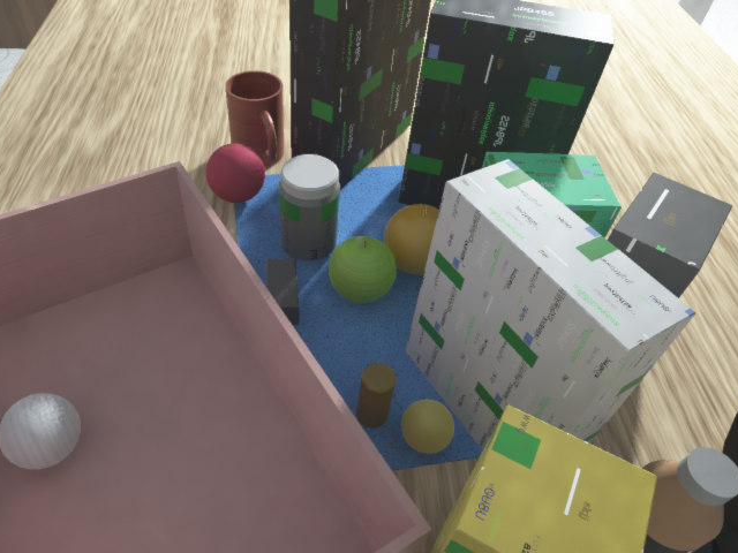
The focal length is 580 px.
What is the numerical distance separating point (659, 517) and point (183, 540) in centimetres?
31.9

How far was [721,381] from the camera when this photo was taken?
56.7 cm

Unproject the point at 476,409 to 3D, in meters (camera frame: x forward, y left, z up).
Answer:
(0.477, -0.086, -0.107)

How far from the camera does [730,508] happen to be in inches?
15.30

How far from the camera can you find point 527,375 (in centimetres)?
40.2

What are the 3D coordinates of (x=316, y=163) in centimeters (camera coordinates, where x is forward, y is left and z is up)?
(57.1, 5.2, 11.2)

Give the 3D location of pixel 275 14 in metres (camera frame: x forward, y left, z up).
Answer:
(1.006, 0.164, 0.456)

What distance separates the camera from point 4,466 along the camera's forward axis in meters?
0.44

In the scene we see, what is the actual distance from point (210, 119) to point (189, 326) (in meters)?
0.35

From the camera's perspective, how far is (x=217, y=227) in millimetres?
474

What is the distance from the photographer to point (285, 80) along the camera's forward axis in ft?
2.83

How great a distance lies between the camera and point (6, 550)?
40.3cm

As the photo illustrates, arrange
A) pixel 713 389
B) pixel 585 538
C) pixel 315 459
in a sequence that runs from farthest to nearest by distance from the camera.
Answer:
1. pixel 713 389
2. pixel 315 459
3. pixel 585 538

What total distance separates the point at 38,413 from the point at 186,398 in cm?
11.7

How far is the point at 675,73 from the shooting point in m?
0.97

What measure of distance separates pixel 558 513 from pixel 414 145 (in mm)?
444

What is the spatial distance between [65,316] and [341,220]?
1.000 feet

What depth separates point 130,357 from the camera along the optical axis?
0.52 metres

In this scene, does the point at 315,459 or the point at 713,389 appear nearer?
the point at 315,459

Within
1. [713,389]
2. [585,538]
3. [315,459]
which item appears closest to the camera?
[585,538]

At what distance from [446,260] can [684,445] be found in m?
0.28

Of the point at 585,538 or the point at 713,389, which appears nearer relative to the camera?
the point at 585,538
